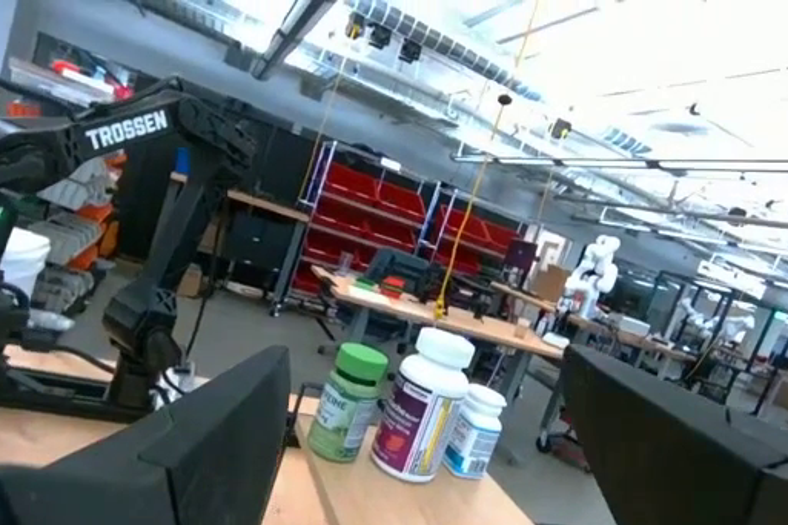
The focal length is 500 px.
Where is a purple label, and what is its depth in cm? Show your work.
Position in the image: (397, 436)
Edge pixels: (388, 463), (414, 385)
Size in the image = sqrt((414 - 388)**2 + (463 - 385)**2) = 82 px
True size ~ 7.5 cm
Distance = focal length * true size / size in the image = 500 * 7.5 / 82 = 45.7 cm
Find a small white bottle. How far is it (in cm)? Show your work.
Position in the image: (475, 435)
Edge pixels: (459, 477), (491, 390)
Size in the image = sqrt((491 - 459)**2 + (477 - 390)**2) = 93 px
True size ~ 8.9 cm
Distance = focal length * true size / size in the image = 500 * 8.9 / 93 = 47.8 cm
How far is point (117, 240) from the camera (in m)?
3.643
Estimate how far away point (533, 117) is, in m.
4.979
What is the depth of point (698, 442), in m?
0.066
